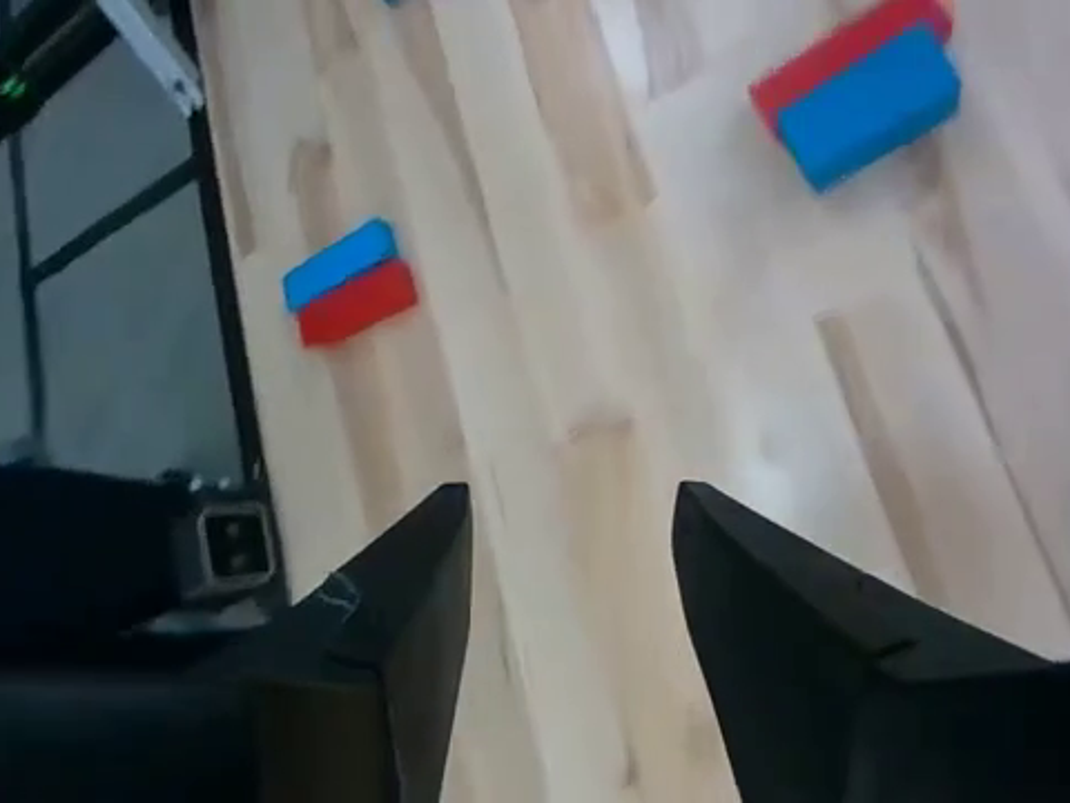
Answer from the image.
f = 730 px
Which is farther out, the blue block near (872, 110) or the red block near (373, 297)? Answer: The farther one is the red block.
the blue block near (872, 110), width Answer: Probably around 36 mm.
Using depth, how far is the blue block near (872, 110) from the red block near (373, 297)? Answer: 256 mm or so.
